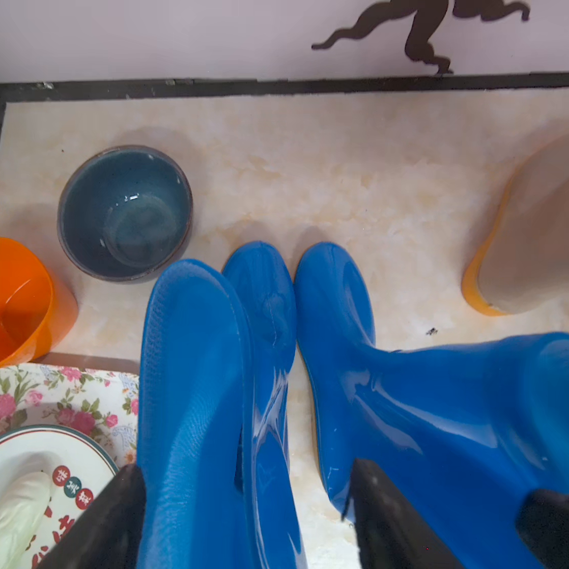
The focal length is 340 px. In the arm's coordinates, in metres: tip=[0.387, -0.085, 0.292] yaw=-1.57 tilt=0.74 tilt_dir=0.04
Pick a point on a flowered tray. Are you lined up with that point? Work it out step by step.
Flowered tray: pixel (2, 399)
Going straight down, the gripper lands at: (251, 417)
Offset right in the image ≈ -0.275 m
Offset up in the image ≈ 0.017 m
Image right, in the arm's axes = (cos(yaw), sin(yaw)) = (cos(-1.57), sin(-1.57)) = (0.001, -1.000)
Image up, in the arm's axes = (-sin(yaw), cos(yaw)) = (1.000, 0.001)
Move = offset right * image right + offset up * image up = -0.275 * (0.001, -1.000) + 0.017 * (1.000, 0.001) = (0.017, 0.275) m
Goal = tip + move = (0.387, -0.085) + (0.017, 0.275) = (0.404, 0.190) m
Distance to move = sqrt(0.017^2 + 0.275^2) = 0.276 m
Lined up (within 0.02 m)? 0.276 >= 0.02, so no
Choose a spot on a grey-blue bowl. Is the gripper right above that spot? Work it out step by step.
Grey-blue bowl: pixel (124, 204)
Going straight down, the gripper lands at: (251, 417)
Offset right in the image ≈ -0.147 m
Offset up in the image ≈ 0.223 m
Image right, in the arm's axes = (cos(yaw), sin(yaw)) = (cos(-1.57), sin(-1.57)) = (0.001, -1.000)
Image up, in the arm's axes = (-sin(yaw), cos(yaw)) = (1.000, 0.001)
Move = offset right * image right + offset up * image up = -0.147 * (0.001, -1.000) + 0.223 * (1.000, 0.001) = (0.223, 0.147) m
Goal = tip + move = (0.387, -0.085) + (0.223, 0.147) = (0.610, 0.062) m
Distance to move = sqrt(0.223^2 + 0.147^2) = 0.267 m
Lined up (within 0.02 m)? 0.267 >= 0.02, so no
